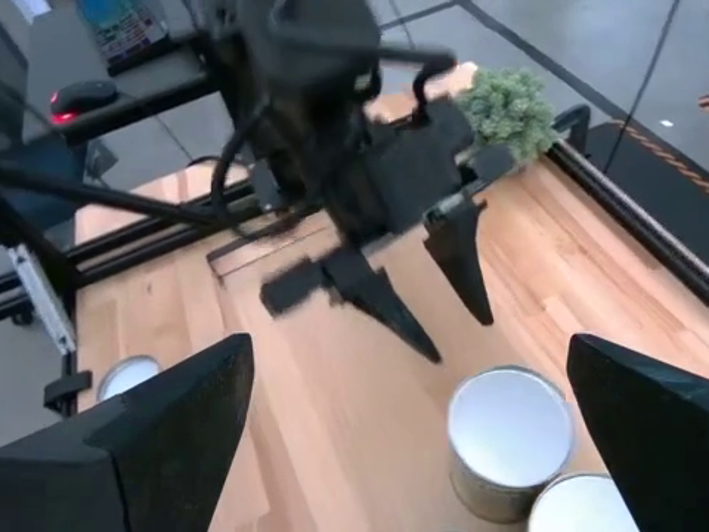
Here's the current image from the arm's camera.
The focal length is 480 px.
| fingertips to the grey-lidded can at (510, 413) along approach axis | 0.116 meters |
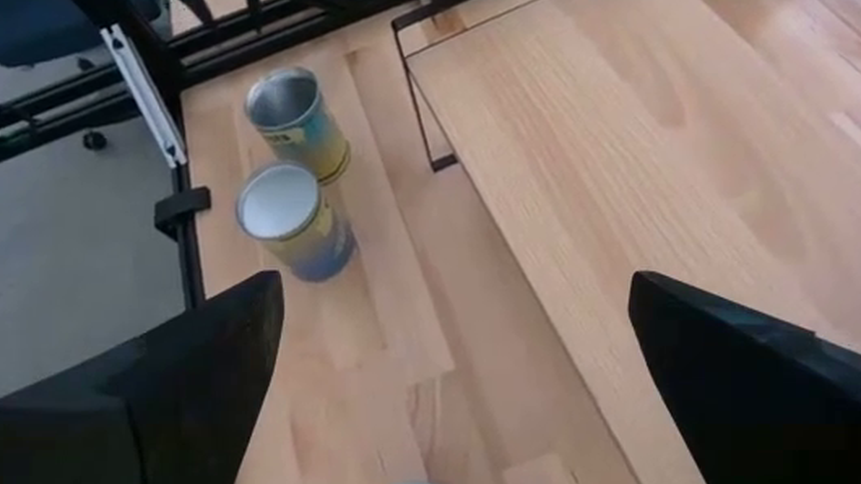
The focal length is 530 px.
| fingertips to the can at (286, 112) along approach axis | 0.363 meters |
